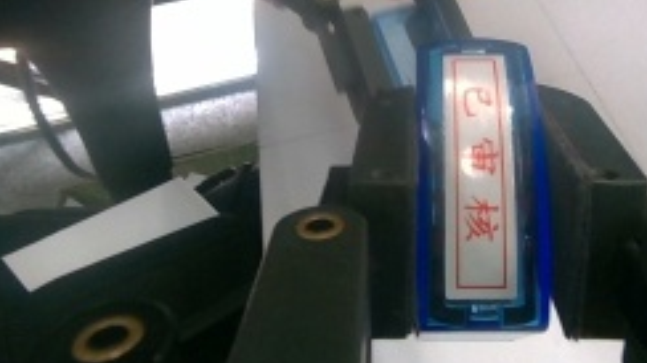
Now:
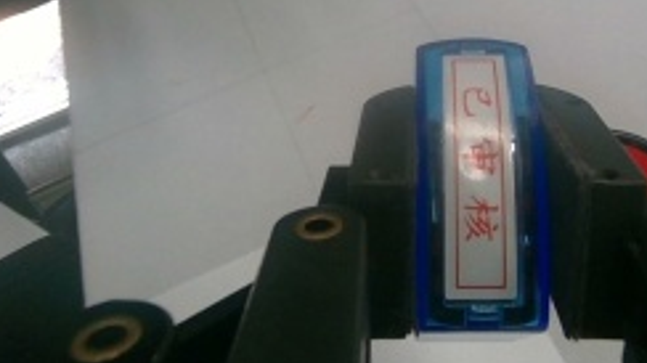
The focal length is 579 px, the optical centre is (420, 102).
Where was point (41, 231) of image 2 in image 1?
[212, 210]
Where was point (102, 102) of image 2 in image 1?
[287, 105]
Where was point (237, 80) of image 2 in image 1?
hidden
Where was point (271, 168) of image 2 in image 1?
hidden
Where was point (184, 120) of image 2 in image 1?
hidden
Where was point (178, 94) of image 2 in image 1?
hidden
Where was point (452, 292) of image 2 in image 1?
moved
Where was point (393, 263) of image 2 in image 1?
on the gripper
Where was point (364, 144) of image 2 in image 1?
on the gripper
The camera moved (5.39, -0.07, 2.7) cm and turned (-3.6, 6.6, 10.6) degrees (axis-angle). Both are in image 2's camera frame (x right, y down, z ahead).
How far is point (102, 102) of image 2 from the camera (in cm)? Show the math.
Same point in image 1: (287, 105)
Lens distortion: small
Corrected for the turn = (287, 105) rotated by (3.6, -6.6, -10.6) degrees = (214, 100)
Disparity in x = 214 - 102 = 112 px
Pixels from centre = 214 - 420 = -206 px
Depth = (focal length * move right - pixels from centre * move ahead) / disparity = (579 * 5.39 - (-206) * 2.7) / 112 = (3120.81 - (-556.2)) / 112 = 3677.01 / 112 = 32.8 cm
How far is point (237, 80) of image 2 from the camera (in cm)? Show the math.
Same point in image 1: hidden, so can't triangulate
Depth by eye: about 31.6 cm
